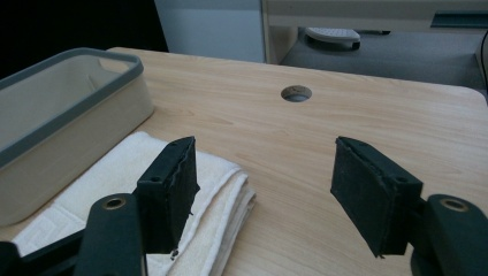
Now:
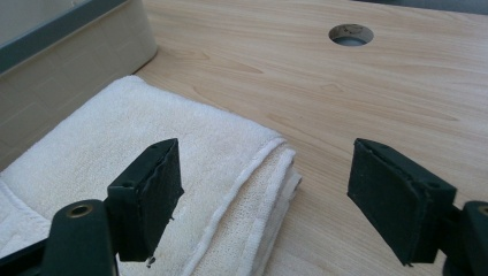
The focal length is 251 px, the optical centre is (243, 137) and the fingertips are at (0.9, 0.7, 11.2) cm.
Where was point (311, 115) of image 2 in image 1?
[265, 152]
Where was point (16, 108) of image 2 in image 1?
[56, 158]
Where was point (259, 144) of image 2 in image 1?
[224, 171]
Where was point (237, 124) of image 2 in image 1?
[211, 160]
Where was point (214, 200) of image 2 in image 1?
[197, 206]
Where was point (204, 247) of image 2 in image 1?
[191, 235]
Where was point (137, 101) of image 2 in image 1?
[146, 149]
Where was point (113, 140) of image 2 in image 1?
[132, 174]
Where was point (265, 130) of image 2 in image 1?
[228, 163]
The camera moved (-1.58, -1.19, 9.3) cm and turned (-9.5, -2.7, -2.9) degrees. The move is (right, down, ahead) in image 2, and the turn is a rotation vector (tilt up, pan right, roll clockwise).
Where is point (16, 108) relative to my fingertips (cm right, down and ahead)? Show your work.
Same point in image 1: (56, 158)
Lens distortion: small
Without the rotation = (56, 158) rotated by (9.5, 2.7, 2.9) degrees = (74, 107)
Disparity in x = 74 - 16 = 58 px
Pixels from centre = 74 - 243 = -169 px
Depth = (focal length · move right - pixels from centre · move ahead) / disparity = (251 · (-1.58) - (-169) · 9.3) / 58 = (-396.58 - (-1571.7)) / 58 = 1175.12 / 58 = 20.3 cm
Right of the camera = (x - centre x) · depth / focal length = (16 - 243) · 20.3 / 251 = -18.4 cm
Down from the camera = (y - centre y) · depth / focal length = (108 - 137) · 20.3 / 251 = -2.3 cm
Offset = (right, down, depth) - fingertips = (-18.4, -2.3, 20.3) - (0.9, 0.7, 11.2) = (-19.3, -3.0, 9.1) cm
Would closing now pinch that exact spot? no
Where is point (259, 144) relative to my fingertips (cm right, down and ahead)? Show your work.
Same point in image 1: (224, 171)
Lens distortion: small
Without the rotation = (224, 171) rotated by (9.5, 2.7, 2.9) degrees = (235, 128)
Disparity in x = 235 - 259 = -24 px
Pixels from centre = 235 - 243 = -8 px
Depth = (focal length · move right - pixels from centre · move ahead) / disparity = (251 · (-1.58) - (-8) · 9.3) / (-24) = (-396.58 - (-74.4)) / (-24) = -322.18 / (-24) = 13.4 cm
Right of the camera = (x - centre x) · depth / focal length = (259 - 243) · 13.4 / 251 = 0.9 cm
Down from the camera = (y - centre y) · depth / focal length = (144 - 137) · 13.4 / 251 = 0.4 cm
Offset = (right, down, depth) - fingertips = (0.9, 0.4, 13.4) - (0.9, 0.7, 11.2) = (0.0, -0.3, 2.2) cm
Would closing now pinch that exact spot? no
